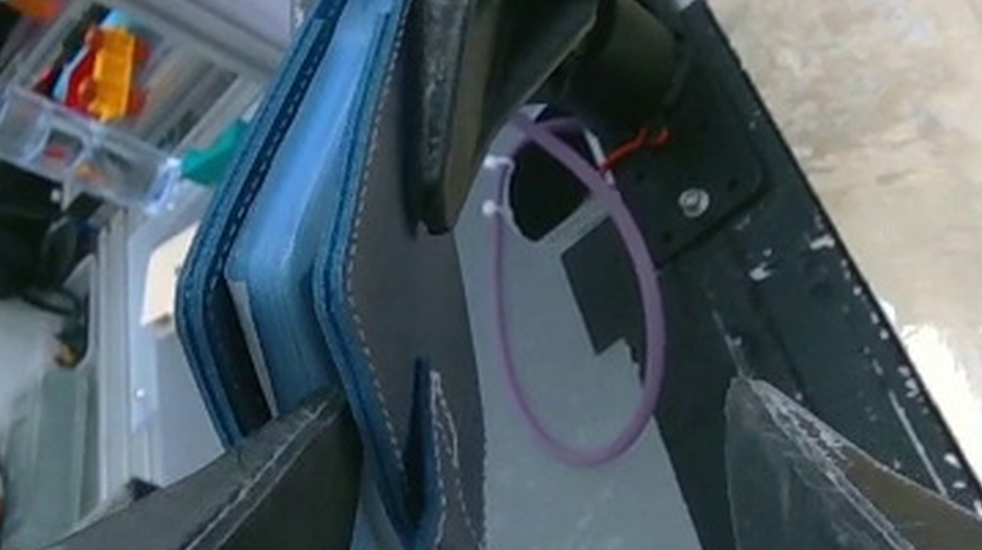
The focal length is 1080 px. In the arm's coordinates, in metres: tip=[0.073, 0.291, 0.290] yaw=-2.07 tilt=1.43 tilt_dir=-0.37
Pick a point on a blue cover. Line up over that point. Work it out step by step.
Blue cover: pixel (313, 291)
Going straight down, the gripper lands at: (533, 403)
Gap right in the picture ~ 0.002 m
Gap up in the picture ~ 0.001 m
Picture right, in the arm's axes = (cos(yaw), sin(yaw)) = (cos(-2.07), sin(-2.07)) = (-0.479, -0.878)
Picture up, in the arm's axes = (-sin(yaw), cos(yaw)) = (0.878, -0.479)
Move = gap right * picture right + gap up * picture up = 0.002 * (-0.479, -0.878) + 0.001 * (0.878, -0.479) = (0.000, -0.002) m
Goal = tip + move = (0.073, 0.291) + (0.000, -0.002) = (0.073, 0.289) m
Length of the move = sqrt(0.000**2 + (-0.002)**2) = 0.002 m
Lined up before moving (within 0.02 m)? 0.002 < 0.02, so yes
